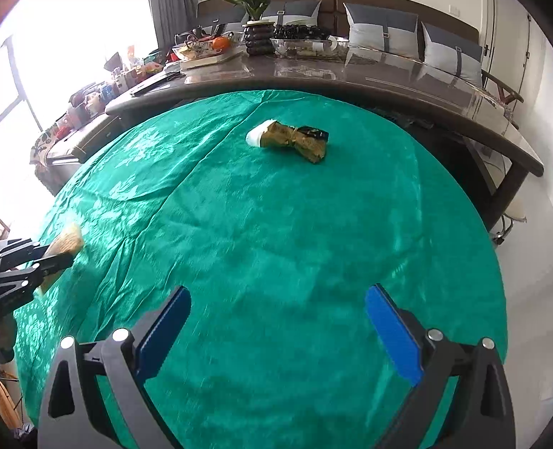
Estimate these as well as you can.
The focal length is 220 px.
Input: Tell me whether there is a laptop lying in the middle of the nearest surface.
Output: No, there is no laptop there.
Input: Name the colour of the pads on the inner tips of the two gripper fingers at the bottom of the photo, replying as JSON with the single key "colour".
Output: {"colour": "blue"}
Input: What's the depth of the long dark table at <348, 82> in this frame? Reply in plain English.
Output: 337 mm from the camera.
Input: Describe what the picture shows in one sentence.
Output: Two black gripper fingers reach over a table covered with a shiny green cloth, where a crumpled gold-and-white wrapper lies near the far edge and another black gripper holds a similar item at the left, with a long dark table and grey cushions behind.
